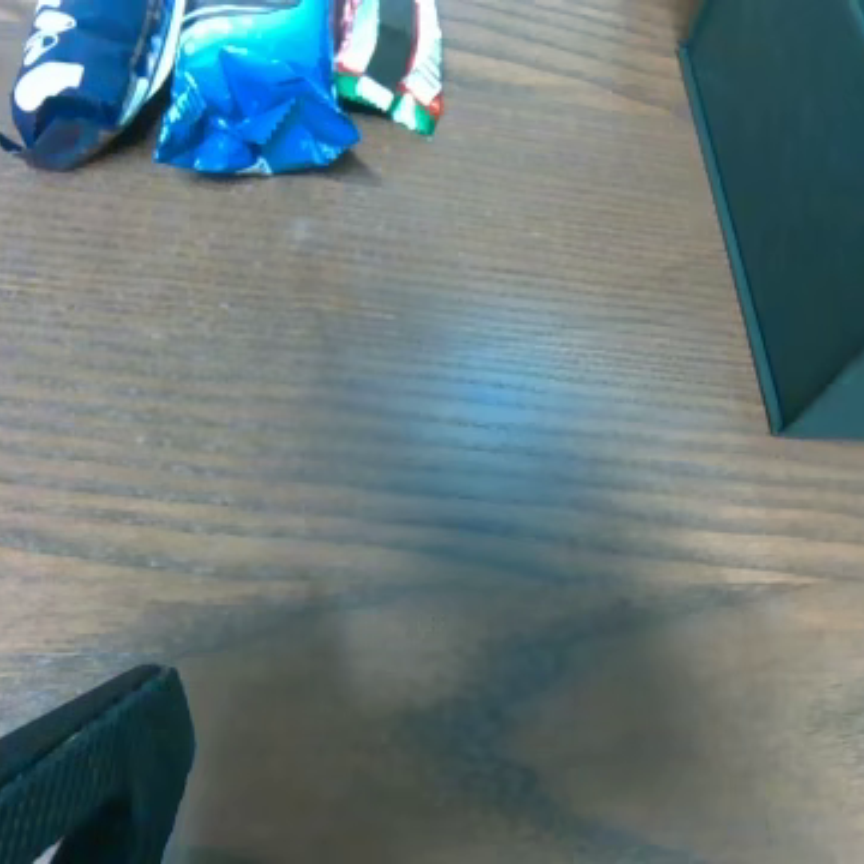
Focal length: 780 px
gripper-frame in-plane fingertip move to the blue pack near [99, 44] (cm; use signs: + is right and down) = -11.8, -7.5
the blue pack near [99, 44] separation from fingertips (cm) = 21.3
